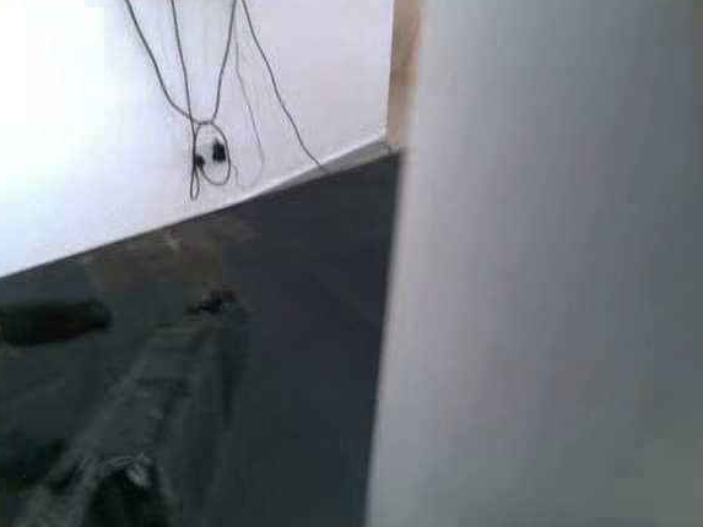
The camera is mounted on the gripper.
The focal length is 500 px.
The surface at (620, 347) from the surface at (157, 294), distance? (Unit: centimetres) Roughly 43.2 centimetres.
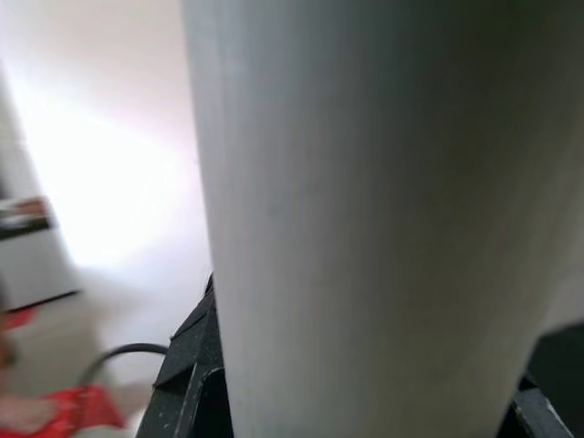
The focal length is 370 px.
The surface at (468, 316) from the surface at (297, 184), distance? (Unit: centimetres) Roughly 3.1 centimetres.
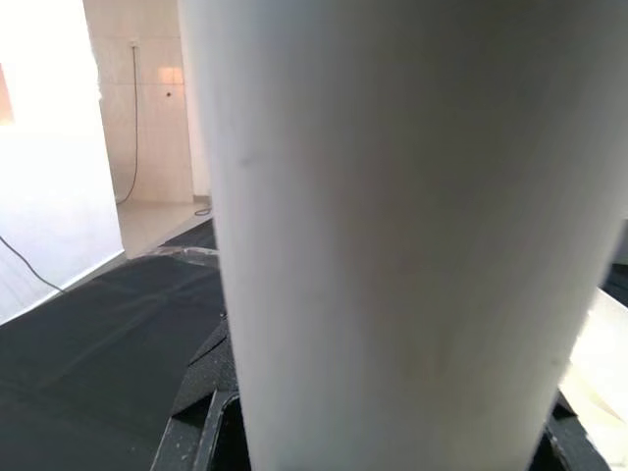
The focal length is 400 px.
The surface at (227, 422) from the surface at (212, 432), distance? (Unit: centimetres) Roughly 0.3 centimetres.
